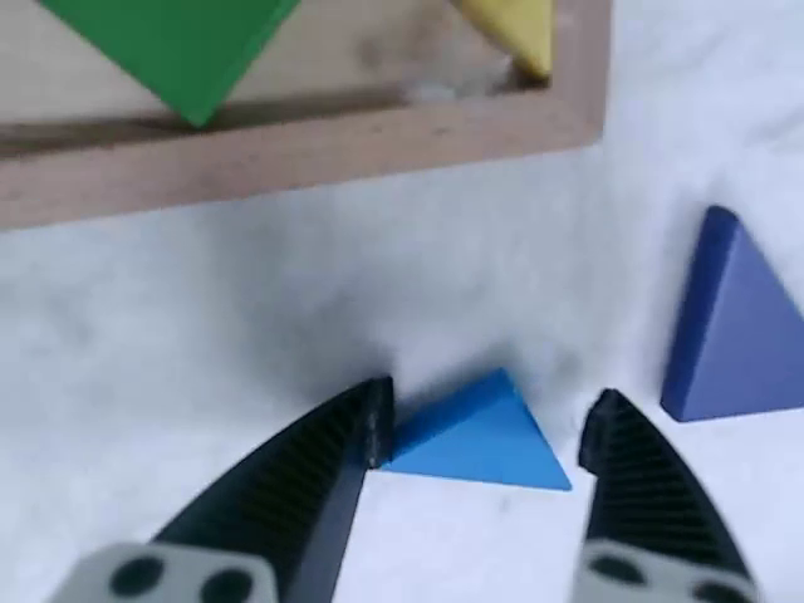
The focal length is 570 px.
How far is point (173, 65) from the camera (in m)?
0.066
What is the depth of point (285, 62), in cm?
7.8
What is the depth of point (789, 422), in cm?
15.1
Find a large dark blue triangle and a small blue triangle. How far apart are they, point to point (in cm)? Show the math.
Large dark blue triangle: pixel (735, 363), depth ≈ 12.2 cm
Small blue triangle: pixel (479, 434), depth ≈ 11.3 cm
Offset in the image plane ≈ 5.8 cm
Depth offset = 12.2 − 11.3 = 0.9 cm
Total distance = √(offset in the image plane² + depth offset²) = √(5.8² + 0.9²) = 5.9 cm
